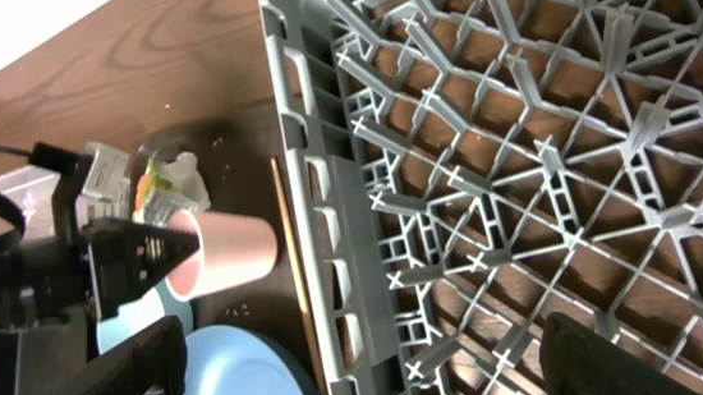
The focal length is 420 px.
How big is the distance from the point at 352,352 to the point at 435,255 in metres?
0.097

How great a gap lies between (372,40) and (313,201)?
16.0 cm

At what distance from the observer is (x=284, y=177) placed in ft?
1.385

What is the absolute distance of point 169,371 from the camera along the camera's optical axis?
0.084 metres

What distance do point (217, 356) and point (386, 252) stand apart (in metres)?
0.210

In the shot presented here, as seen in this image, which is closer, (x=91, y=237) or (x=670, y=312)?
(x=670, y=312)

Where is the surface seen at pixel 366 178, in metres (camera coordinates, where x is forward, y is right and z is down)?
(0.363, 0.013, -0.017)

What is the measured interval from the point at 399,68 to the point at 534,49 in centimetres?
10.8

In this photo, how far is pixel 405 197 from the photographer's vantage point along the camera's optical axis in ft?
0.988

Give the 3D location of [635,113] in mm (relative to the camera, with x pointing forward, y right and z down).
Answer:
(266, 188, -56)

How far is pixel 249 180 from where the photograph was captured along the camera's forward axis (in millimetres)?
445

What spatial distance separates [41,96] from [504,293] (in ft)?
2.601

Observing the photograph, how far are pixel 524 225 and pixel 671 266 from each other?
90mm

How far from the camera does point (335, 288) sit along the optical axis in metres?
0.315

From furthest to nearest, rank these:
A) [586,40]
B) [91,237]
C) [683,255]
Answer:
[91,237] → [586,40] → [683,255]

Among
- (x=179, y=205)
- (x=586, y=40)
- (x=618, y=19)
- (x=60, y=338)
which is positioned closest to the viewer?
(x=618, y=19)

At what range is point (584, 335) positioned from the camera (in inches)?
3.00

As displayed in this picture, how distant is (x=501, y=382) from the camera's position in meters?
0.287

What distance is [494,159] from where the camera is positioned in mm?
314

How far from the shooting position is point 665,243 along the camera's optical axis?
0.251 m

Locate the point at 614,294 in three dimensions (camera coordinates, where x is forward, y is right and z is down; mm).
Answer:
(266, 173, 64)

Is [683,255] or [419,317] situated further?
[419,317]

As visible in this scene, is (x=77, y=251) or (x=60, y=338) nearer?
(x=77, y=251)
